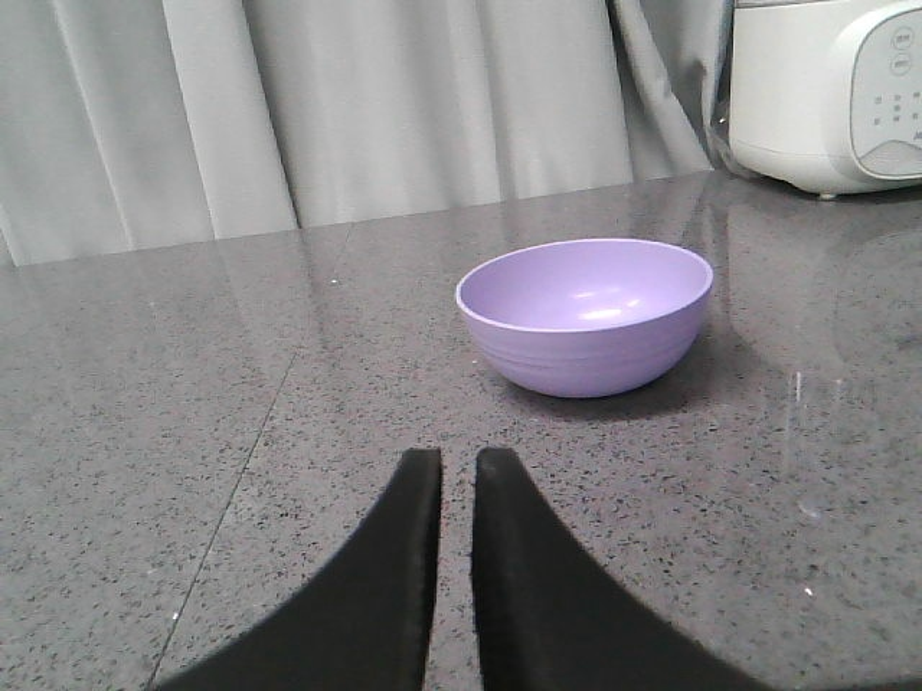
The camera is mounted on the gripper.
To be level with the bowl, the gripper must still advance 0.30 m.
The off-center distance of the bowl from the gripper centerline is 0.07 m to the right.
